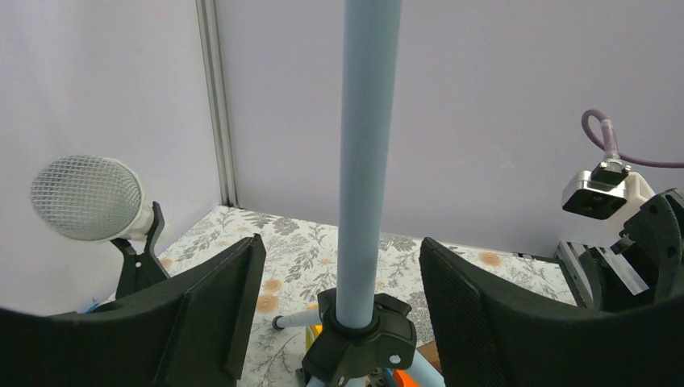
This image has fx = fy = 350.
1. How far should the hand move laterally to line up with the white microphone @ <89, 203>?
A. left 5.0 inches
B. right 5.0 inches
A
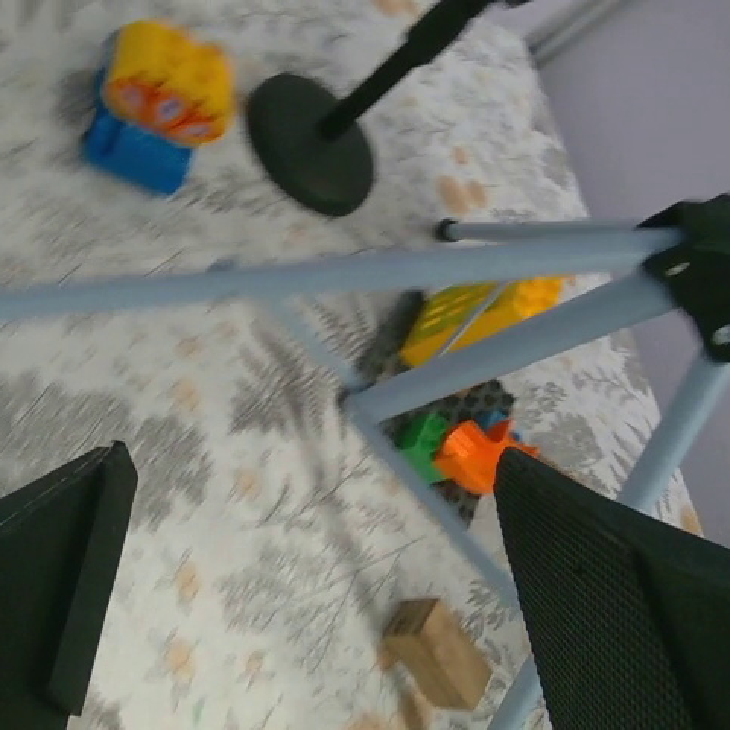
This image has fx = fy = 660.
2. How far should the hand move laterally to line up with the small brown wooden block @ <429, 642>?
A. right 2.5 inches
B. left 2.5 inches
A
